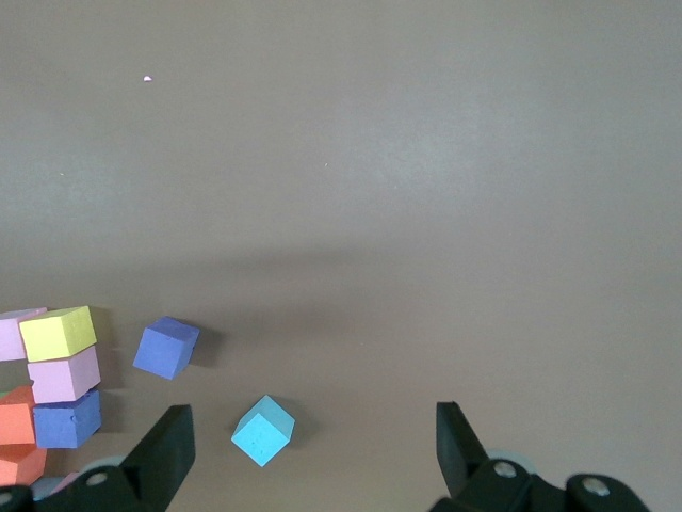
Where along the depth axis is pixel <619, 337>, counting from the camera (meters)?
approximately 0.598 m
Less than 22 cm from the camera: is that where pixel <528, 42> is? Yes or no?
no
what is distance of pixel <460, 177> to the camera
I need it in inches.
approximately 22.6 in
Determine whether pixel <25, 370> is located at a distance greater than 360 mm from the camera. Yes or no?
yes
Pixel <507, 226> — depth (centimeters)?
approximately 58.1 cm
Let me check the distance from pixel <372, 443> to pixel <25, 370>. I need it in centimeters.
approximately 55.5 cm
